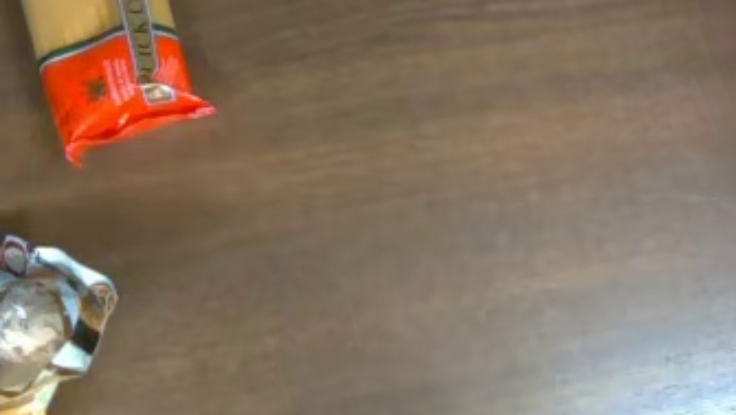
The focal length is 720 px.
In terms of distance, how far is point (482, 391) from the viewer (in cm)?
44.2

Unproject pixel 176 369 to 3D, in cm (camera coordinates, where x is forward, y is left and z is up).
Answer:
(40.5, 11.3, -9.5)

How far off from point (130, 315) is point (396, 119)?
7.93 inches

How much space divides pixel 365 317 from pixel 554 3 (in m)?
0.238

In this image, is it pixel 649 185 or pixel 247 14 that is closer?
pixel 247 14

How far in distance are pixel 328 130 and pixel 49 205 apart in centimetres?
17.4

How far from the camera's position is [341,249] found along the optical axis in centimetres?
43.6

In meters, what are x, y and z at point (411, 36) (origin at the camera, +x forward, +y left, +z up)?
(0.464, -0.026, 0.107)

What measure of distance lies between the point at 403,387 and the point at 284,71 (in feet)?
0.677

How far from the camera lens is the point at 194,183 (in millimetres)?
422

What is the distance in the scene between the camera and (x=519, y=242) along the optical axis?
460 mm

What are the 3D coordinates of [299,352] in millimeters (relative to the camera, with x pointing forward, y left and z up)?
(422, 42, -87)

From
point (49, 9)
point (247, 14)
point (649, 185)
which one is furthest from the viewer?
point (649, 185)

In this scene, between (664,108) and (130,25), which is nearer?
(130,25)

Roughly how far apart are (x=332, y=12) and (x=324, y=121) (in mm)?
70

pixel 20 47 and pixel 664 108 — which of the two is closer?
pixel 20 47

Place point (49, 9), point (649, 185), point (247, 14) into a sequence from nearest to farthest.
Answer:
point (49, 9), point (247, 14), point (649, 185)

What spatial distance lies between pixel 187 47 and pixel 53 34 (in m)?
0.079

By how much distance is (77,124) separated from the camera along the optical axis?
0.381m

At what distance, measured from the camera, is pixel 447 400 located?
0.437m

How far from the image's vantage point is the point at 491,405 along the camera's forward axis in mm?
442

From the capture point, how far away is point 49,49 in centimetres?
38.8

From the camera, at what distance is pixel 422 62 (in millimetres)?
463
